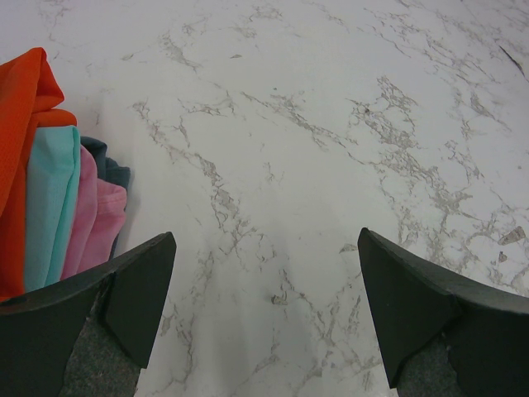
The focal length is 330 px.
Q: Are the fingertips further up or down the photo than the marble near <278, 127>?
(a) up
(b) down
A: b
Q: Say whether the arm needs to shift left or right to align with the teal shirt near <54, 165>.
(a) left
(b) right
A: a
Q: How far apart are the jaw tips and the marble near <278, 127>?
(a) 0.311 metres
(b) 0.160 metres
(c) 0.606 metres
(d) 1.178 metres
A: b
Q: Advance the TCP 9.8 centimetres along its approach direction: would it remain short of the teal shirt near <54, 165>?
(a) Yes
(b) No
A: b
